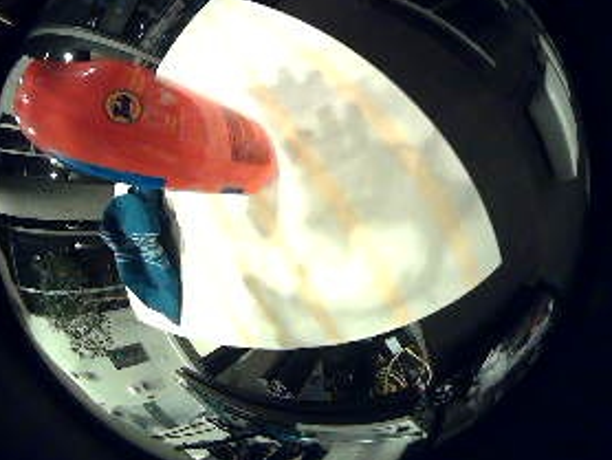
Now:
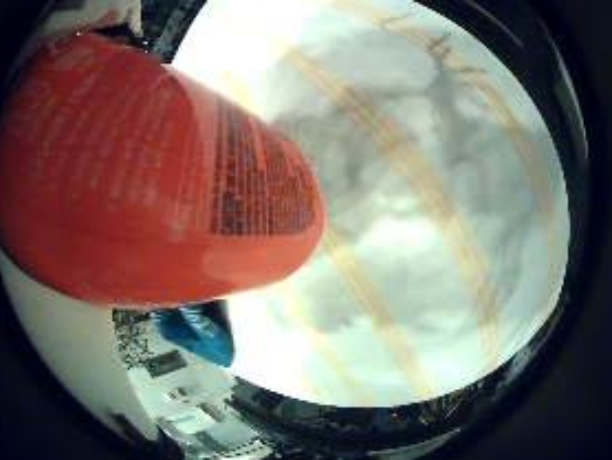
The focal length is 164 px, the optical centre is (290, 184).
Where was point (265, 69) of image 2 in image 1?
[228, 73]
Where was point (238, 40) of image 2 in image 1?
[218, 50]
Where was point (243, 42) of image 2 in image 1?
[220, 52]
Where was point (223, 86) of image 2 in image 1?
[202, 82]
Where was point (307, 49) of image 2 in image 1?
[251, 64]
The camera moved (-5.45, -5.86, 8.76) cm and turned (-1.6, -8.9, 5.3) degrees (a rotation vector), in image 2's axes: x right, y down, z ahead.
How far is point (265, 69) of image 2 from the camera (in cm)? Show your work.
Match in image 1: (228, 73)
Lens distortion: too large to triangulate
Depth by eye ≈ 14.5 cm
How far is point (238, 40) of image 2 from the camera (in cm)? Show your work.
Match in image 1: (218, 50)
Lens distortion: too large to triangulate
Depth by eye ≈ 18.3 cm
